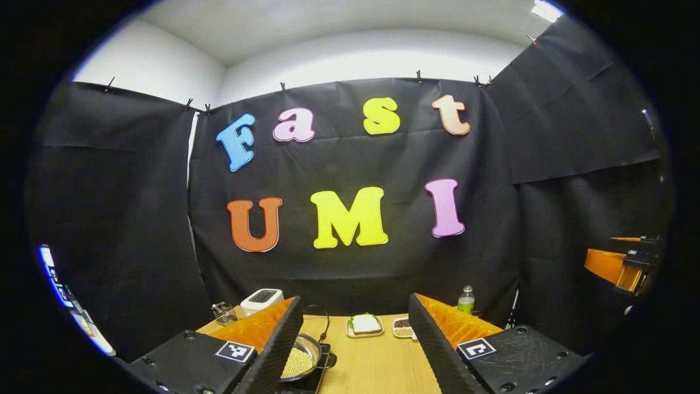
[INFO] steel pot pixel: 302,363
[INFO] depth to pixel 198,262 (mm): 918
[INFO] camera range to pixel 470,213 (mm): 897
